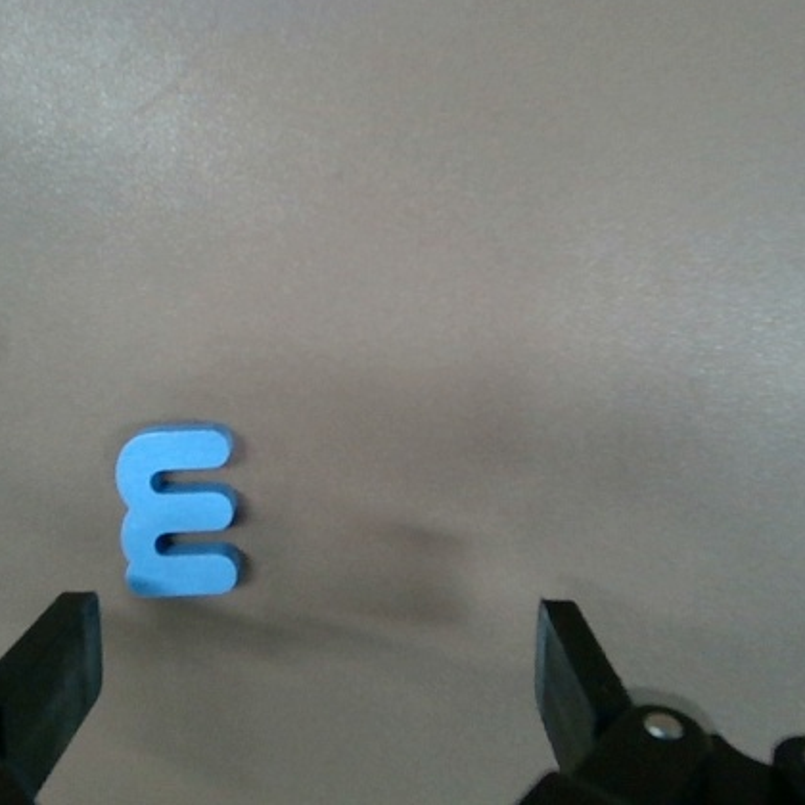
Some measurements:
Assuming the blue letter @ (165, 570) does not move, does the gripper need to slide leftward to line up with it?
Yes.
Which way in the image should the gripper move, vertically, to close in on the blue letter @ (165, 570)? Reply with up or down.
Up.
